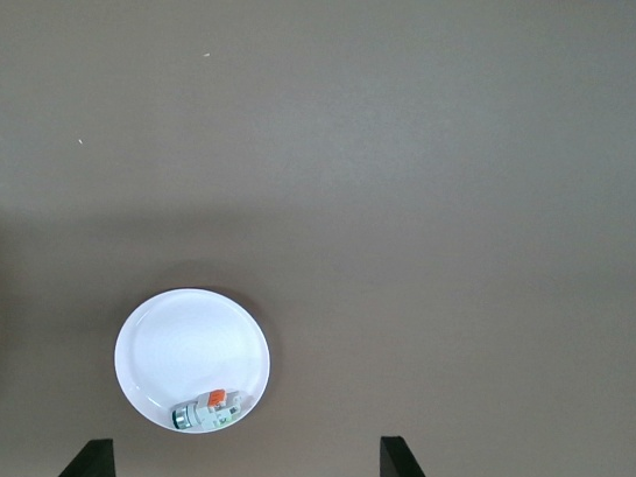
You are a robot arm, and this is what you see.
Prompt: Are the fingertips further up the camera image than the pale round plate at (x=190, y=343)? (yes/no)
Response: No.

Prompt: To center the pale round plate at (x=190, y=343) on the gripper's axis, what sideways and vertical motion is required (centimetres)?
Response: Go 9.1 cm to the left and 5.9 cm down.

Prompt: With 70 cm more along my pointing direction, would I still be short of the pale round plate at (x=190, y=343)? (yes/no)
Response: No

